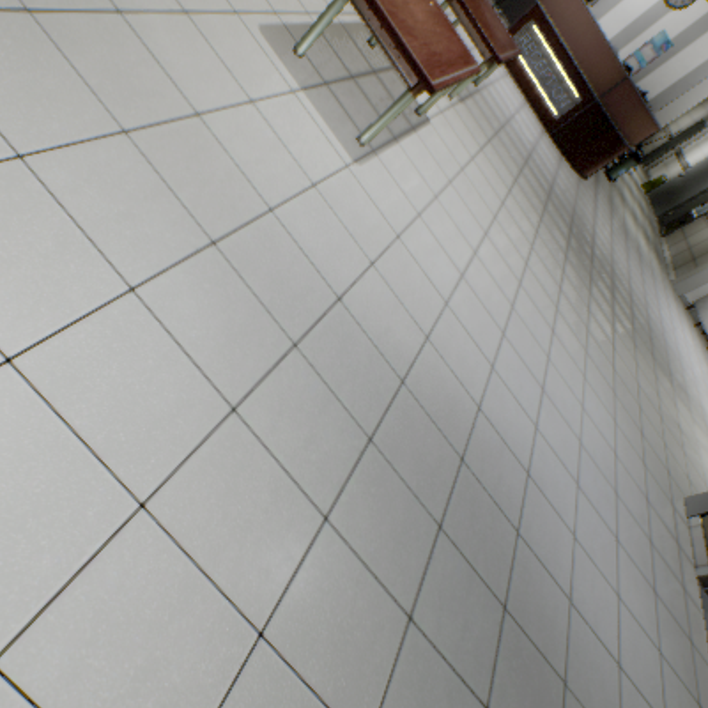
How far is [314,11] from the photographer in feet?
13.9

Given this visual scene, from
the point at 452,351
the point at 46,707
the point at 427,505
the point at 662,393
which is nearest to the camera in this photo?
the point at 46,707

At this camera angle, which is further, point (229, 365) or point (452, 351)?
point (452, 351)

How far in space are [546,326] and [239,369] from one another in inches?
141

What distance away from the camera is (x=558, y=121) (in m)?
9.48

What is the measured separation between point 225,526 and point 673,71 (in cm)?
1301

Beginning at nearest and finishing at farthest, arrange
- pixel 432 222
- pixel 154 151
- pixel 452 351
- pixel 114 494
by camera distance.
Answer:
1. pixel 114 494
2. pixel 154 151
3. pixel 452 351
4. pixel 432 222

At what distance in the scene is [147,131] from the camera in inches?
86.5

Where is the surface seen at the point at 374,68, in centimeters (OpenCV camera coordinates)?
(12, -216, 466)

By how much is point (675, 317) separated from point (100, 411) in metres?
11.8

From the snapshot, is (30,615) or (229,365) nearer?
(30,615)

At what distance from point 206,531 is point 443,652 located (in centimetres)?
111

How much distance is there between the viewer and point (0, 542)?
112 cm

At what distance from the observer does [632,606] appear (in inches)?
143

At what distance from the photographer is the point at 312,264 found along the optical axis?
8.69ft

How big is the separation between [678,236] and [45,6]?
53.1 ft

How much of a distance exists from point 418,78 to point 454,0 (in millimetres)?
2818

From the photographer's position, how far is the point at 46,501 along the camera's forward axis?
4.07ft

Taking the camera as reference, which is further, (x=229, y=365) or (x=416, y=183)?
(x=416, y=183)

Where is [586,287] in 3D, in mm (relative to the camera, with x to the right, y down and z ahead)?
(2542, -693, 6816)

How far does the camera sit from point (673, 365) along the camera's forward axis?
347 inches

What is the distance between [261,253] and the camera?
7.81 ft

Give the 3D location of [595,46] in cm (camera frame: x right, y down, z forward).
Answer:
(330, -423, 897)
